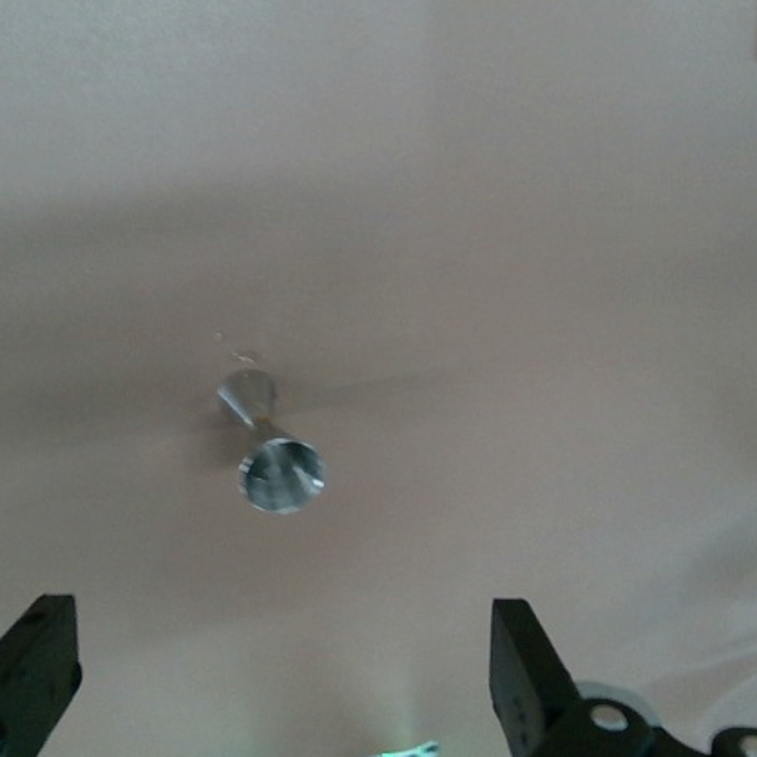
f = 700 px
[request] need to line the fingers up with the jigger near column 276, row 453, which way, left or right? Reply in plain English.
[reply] With respect to the fingers, the jigger near column 276, row 453 is located on the left.
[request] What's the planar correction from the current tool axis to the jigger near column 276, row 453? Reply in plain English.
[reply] To line the gripper up with the jigger near column 276, row 453 in its own frame, it should move 0.9 in to the left and 1.0 in down.
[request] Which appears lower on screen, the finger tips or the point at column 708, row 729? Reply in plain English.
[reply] In the picture, the point at column 708, row 729 appears lower than the finger tips.
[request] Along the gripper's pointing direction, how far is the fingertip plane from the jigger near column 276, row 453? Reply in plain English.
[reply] The jigger near column 276, row 453 lies ahead of the gripper tips, along the gripper axis, by 9.7 in.
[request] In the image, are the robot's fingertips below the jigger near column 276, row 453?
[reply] Yes.
